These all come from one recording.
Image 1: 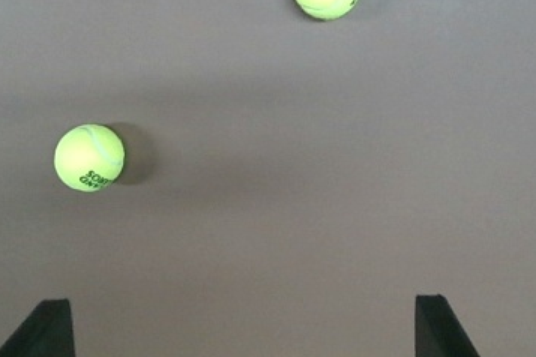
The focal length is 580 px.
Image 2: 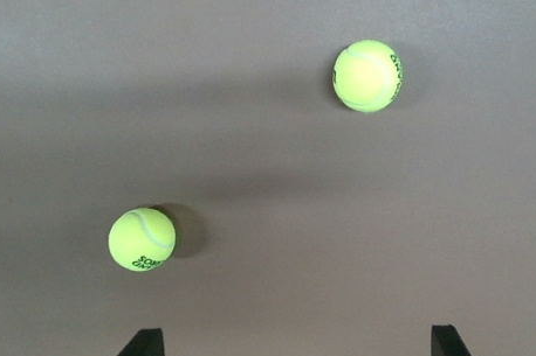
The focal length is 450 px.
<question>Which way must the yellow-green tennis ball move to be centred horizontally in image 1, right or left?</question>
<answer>right</answer>
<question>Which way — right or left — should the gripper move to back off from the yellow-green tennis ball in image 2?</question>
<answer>left</answer>
